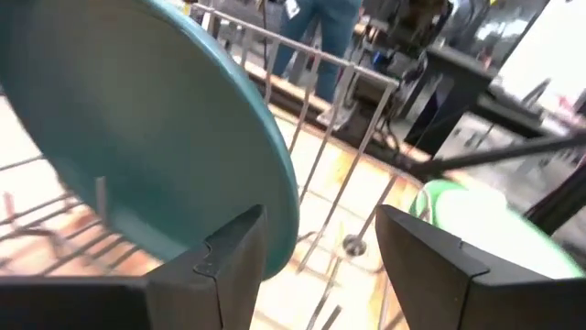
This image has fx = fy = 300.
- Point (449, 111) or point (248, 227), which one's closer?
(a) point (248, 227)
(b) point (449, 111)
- a
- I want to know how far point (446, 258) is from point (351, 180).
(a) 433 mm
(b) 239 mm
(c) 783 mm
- a
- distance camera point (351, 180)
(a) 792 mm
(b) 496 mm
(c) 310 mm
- b
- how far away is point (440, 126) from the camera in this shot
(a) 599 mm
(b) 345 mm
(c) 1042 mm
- c
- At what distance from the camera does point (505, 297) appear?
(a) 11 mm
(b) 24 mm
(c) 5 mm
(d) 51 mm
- d
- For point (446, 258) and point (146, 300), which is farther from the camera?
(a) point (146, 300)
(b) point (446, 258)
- b
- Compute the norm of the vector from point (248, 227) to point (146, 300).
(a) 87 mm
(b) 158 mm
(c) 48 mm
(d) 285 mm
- c
